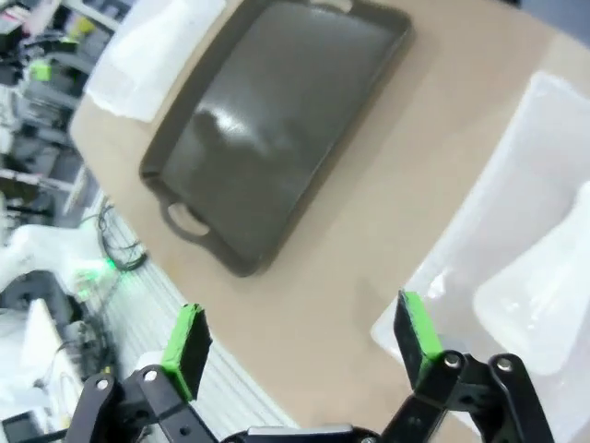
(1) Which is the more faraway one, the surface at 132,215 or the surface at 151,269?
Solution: The surface at 151,269.
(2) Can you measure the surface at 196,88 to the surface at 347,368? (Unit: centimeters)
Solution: 45.2cm.
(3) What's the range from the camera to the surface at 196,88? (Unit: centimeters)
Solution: 48.0cm.
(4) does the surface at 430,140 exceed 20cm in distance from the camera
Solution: Yes.
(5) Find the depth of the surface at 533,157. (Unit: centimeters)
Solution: 27.9cm.
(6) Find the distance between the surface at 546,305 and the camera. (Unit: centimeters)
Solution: 20.9cm.
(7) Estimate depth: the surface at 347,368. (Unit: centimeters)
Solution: 34.6cm.
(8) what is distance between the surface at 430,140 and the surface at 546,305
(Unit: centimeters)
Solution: 20.6cm.
